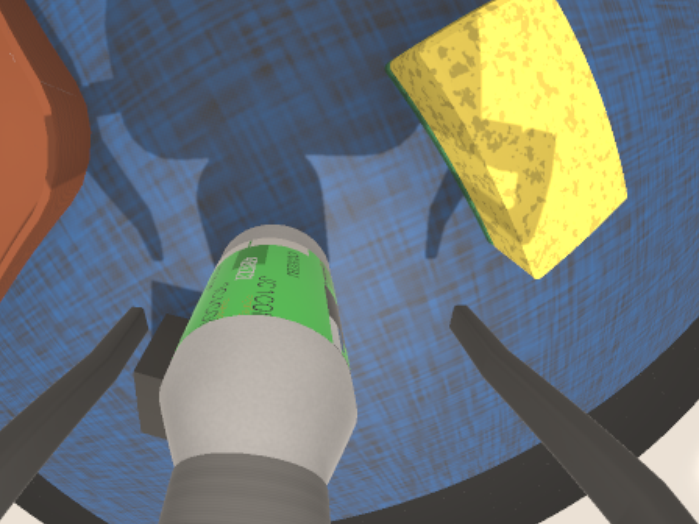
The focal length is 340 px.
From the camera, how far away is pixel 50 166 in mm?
77

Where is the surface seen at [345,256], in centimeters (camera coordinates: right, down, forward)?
(-0.2, -0.2, 13.3)

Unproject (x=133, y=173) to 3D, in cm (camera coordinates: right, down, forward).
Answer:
(-8.2, -3.4, 10.6)

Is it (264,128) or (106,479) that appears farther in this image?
(106,479)

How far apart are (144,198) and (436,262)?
0.12m

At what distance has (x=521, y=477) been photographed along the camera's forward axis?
180.5 cm

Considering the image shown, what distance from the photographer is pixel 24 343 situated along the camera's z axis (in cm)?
12.8

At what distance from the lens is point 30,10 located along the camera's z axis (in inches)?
2.50

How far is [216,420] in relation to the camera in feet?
0.16

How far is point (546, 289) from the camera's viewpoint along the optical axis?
0.16 meters

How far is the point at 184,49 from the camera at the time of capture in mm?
91

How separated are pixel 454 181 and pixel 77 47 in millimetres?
162

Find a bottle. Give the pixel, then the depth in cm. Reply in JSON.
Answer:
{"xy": [258, 395], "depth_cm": 5.3}

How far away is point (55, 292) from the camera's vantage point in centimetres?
11.9

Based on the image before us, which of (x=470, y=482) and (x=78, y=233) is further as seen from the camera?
(x=470, y=482)

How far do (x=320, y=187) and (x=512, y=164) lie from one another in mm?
67

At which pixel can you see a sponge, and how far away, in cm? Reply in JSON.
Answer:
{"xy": [517, 123], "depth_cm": 8.2}

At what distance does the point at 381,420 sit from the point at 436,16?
19.9 centimetres

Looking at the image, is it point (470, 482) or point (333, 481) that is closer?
point (333, 481)
